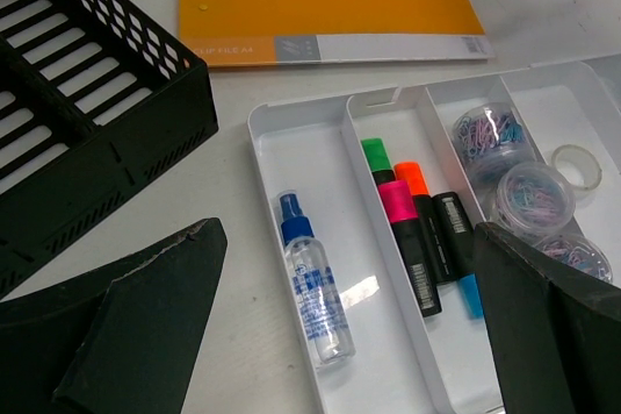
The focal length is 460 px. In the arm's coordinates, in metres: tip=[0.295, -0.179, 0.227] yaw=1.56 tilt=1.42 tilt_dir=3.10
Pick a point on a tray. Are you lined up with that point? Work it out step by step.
Tray: at (419, 378)
Going straight down, the gripper lands at: (305, 339)
Offset right in the picture ≈ 0.086 m
Offset up in the picture ≈ -0.017 m
Picture right, in the arm's axes = (cos(yaw), sin(yaw)) = (cos(1.56), sin(1.56)) = (0.011, 1.000)
Picture up, in the arm's axes = (-sin(yaw), cos(yaw)) = (-1.000, 0.011)
Move = offset right · picture right + offset up · picture up = 0.086 · (0.011, 1.000) + (-0.017) · (-1.000, 0.011) = (0.018, 0.086) m
New position = tip + move = (0.295, -0.179) + (0.018, 0.086) = (0.313, -0.093) m
Length of the move = √(0.018² + 0.086²) = 0.088 m
Lined up (within 0.02 m)? 0.088 ≥ 0.02, so no
